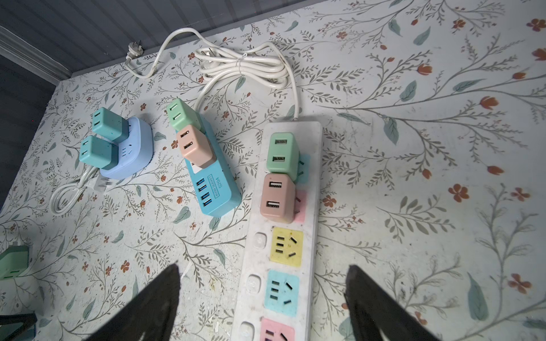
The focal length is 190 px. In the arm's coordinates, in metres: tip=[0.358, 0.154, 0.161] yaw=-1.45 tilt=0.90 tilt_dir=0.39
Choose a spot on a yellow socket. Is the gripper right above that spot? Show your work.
Yellow socket: pixel (286, 246)
Spot straight below the gripper: (297, 261)
Gap right in the image ~ -0.011 m
Gap up in the image ~ 0.013 m
Image right, in the arm's axes = (cos(yaw), sin(yaw)) = (cos(-1.45), sin(-1.45)) = (0.121, -0.993)
Image up, in the arm's axes = (-sin(yaw), cos(yaw)) = (0.993, 0.121)
Move = gap right * image right + gap up * image up = -0.011 * (0.121, -0.993) + 0.013 * (0.993, 0.121) = (0.012, 0.012) m
Target = tip + move = (0.358, 0.154) + (0.012, 0.012) = (0.370, 0.166) m
Distance to move = sqrt(0.012**2 + 0.012**2) = 0.017 m
Lined up (within 0.02 m)? 0.017 < 0.02, so yes
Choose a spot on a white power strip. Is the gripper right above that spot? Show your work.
White power strip: pixel (312, 225)
Spot straight below the gripper: (297, 261)
Gap right in the image ~ 0.018 m
Gap up in the image ~ 0.033 m
Image right, in the arm's axes = (cos(yaw), sin(yaw)) = (cos(-1.45), sin(-1.45)) = (0.121, -0.993)
Image up, in the arm's axes = (-sin(yaw), cos(yaw)) = (0.993, 0.121)
Move = gap right * image right + gap up * image up = 0.018 * (0.121, -0.993) + 0.033 * (0.993, 0.121) = (0.035, -0.014) m
Target = tip + move = (0.358, 0.154) + (0.035, -0.014) = (0.393, 0.140) m
Distance to move = sqrt(0.035**2 + (-0.014)**2) = 0.038 m
Lined up (within 0.02 m)? 0.038 >= 0.02, so no
